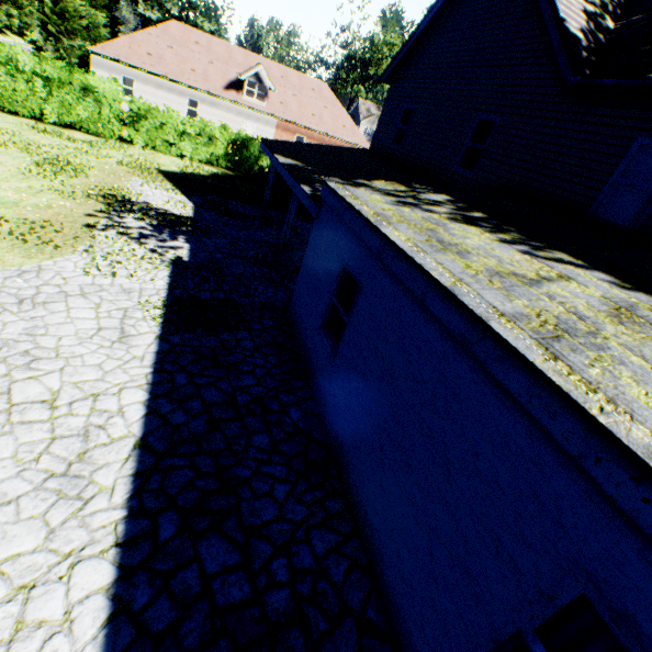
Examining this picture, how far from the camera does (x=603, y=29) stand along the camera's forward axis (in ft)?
28.5

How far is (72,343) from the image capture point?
20.0 feet

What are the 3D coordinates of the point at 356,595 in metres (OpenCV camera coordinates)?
(0.36, 3.12, 4.15)

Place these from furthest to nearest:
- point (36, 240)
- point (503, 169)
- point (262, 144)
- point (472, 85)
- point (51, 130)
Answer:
point (51, 130) > point (262, 144) > point (472, 85) > point (503, 169) > point (36, 240)

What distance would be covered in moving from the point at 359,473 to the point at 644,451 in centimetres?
356

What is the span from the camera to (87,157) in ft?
50.2

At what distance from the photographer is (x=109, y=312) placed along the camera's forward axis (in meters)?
7.06

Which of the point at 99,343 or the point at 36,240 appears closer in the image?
the point at 99,343

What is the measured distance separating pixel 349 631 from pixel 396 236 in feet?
15.0

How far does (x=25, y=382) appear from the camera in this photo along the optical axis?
5.19 m

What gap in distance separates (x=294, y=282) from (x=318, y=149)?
709 centimetres

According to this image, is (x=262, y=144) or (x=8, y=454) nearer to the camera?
(x=8, y=454)

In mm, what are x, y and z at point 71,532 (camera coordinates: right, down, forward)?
(-2695, 2192, 3855)

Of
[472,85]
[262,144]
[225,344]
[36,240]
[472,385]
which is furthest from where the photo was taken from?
[262,144]

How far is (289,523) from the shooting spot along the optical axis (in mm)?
4620

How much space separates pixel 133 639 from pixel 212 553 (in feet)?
3.06

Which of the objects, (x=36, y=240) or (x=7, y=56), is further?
(x=7, y=56)

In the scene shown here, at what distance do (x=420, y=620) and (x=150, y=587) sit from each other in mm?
2743

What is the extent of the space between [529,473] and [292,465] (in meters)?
3.52

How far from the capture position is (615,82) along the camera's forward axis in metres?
6.51

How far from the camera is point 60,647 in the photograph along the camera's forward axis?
3151 millimetres

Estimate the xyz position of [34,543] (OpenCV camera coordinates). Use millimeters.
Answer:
(-2945, 2199, 3685)

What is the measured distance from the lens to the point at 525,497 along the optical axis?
268 centimetres
